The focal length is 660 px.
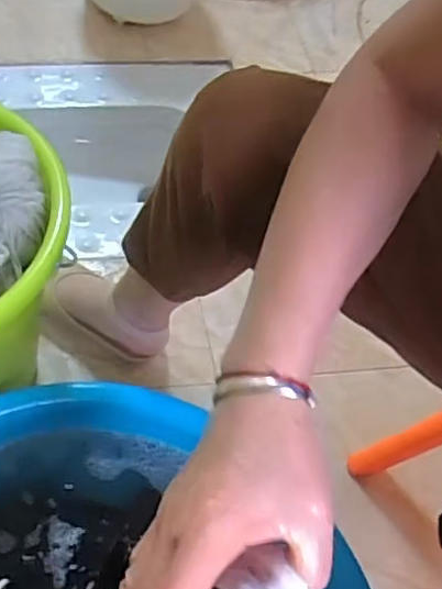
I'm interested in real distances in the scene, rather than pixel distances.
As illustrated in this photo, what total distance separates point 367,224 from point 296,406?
0.119m

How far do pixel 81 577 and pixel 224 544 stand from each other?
33.6 cm

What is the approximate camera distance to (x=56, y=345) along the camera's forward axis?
0.833 metres

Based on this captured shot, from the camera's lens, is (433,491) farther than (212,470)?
Yes

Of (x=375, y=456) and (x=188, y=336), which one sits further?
(x=188, y=336)

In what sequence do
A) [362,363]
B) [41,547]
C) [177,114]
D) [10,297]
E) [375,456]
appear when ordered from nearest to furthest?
[10,297]
[41,547]
[375,456]
[362,363]
[177,114]

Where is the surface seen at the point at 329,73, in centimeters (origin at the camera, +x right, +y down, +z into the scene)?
(19.9, -41.7, 127.1)

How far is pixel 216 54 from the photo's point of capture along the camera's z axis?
121.7 centimetres

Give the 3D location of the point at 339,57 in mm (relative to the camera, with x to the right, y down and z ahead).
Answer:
(217, -446, 1273)

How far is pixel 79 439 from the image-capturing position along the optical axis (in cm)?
63.8

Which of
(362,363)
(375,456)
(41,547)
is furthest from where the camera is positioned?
(362,363)

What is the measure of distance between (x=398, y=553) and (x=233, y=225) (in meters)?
0.491

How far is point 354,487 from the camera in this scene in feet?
2.670

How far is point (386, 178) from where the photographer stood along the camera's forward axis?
394mm

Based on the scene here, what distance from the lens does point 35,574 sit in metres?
0.571

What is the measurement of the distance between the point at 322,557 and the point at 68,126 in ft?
3.121

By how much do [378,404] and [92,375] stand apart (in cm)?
38.1

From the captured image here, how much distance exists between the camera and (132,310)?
2.486 feet

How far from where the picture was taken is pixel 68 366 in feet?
2.725

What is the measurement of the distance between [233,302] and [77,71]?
543 mm

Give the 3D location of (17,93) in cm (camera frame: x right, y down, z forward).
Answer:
(-35.3, -34.8, 110.0)

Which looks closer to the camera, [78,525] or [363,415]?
[78,525]

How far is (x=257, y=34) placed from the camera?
49.00 inches
